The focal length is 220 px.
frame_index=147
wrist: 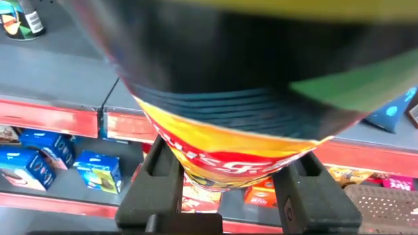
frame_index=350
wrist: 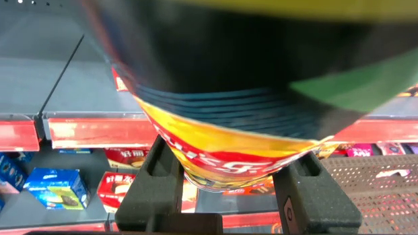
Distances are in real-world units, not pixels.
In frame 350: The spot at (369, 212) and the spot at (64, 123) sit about 498 mm from each other.
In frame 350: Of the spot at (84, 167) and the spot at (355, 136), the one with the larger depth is the spot at (84, 167).
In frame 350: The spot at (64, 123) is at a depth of 275 mm.
